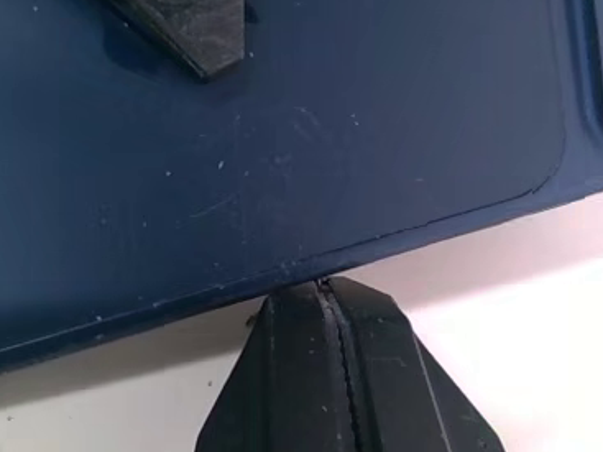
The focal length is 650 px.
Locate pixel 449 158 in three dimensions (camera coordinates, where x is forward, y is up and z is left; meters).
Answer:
(0.102, 0.010, -0.023)

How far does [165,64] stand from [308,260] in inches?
1.32

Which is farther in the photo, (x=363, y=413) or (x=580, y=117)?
(x=580, y=117)

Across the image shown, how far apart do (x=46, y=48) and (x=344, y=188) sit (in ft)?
0.15

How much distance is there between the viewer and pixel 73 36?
82 millimetres

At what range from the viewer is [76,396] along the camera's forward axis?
0.10 m

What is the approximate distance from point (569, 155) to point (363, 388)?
0.07 metres

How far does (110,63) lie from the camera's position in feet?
0.27

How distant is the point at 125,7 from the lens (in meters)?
0.08

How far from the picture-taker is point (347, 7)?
9.4 cm

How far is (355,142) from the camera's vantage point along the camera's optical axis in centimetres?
9.6

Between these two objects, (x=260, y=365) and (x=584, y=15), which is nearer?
(x=260, y=365)

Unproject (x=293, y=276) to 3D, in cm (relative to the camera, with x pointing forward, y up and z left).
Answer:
(9.4, -0.7, 0.1)

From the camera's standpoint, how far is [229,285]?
90 millimetres

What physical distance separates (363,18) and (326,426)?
59 millimetres

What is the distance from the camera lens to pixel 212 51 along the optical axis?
0.08 meters

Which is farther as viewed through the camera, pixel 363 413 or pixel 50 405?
pixel 50 405

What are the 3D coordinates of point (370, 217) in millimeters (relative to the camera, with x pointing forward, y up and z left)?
(97, 1, -10)

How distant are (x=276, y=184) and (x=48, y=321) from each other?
3.6cm

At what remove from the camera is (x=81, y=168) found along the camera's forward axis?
8.3cm
